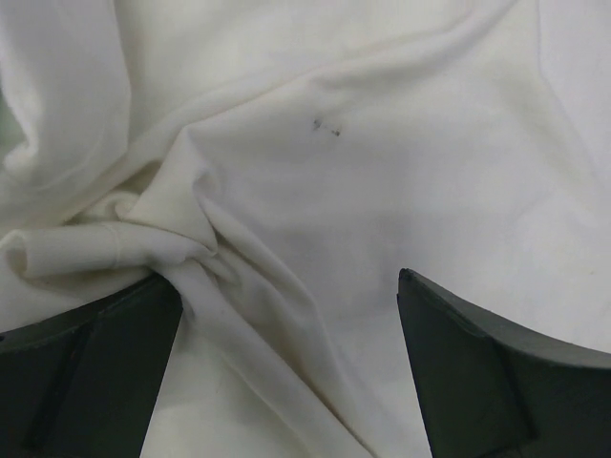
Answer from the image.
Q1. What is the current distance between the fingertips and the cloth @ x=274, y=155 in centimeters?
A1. 5.0 cm

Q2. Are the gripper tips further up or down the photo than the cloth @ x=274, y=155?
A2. down

